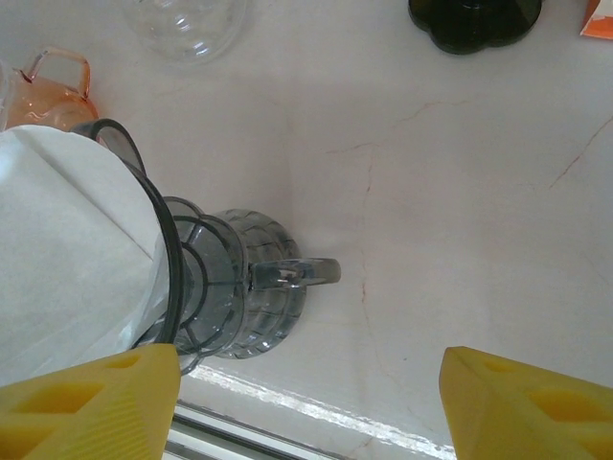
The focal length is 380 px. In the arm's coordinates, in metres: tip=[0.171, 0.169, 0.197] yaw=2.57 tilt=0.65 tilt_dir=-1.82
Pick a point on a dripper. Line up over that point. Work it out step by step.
Dripper: at (235, 288)
Spot straight below the gripper: (368, 314)
Offset right in the image: about -0.061 m
Offset up in the image: about 0.018 m
Image right, in the arm's axes = (cos(yaw), sin(yaw)) = (cos(2.57), sin(2.57)) = (-0.841, 0.541)
Image up, in the arm's axes = (-sin(yaw), cos(yaw)) = (-0.541, -0.841)
Move = offset right * image right + offset up * image up = -0.061 * (-0.841, 0.541) + 0.018 * (-0.541, -0.841) = (0.042, -0.048) m
Goal = tip + move = (0.171, 0.169) + (0.042, -0.048) = (0.213, 0.121) m
Length of the move = sqrt(0.042^2 + (-0.048)^2) = 0.064 m
Already lined up (within 0.02 m)? 0.064 >= 0.02, so no
